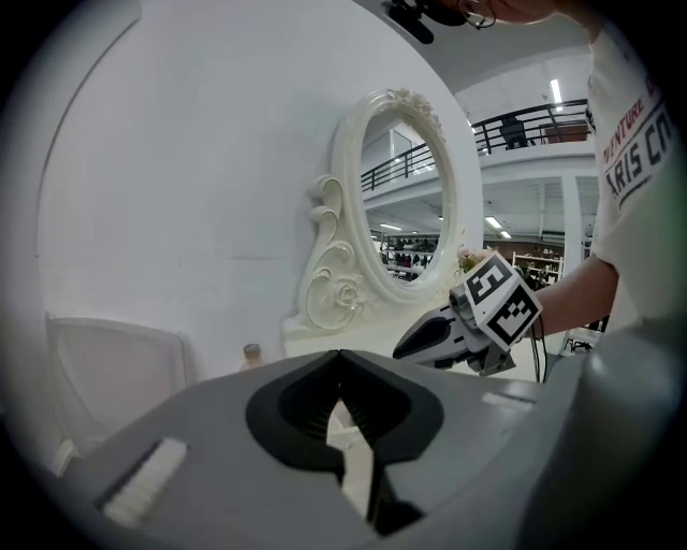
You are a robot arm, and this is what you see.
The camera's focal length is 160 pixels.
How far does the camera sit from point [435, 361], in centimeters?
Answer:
roughly 17.3 cm
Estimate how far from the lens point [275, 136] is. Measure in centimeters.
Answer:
roughly 25.9 cm
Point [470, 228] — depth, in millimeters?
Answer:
roughly 638 mm
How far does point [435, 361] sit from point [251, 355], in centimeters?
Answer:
roughly 28.0 cm
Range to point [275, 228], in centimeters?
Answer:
roughly 29.4 cm
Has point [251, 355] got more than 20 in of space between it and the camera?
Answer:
no
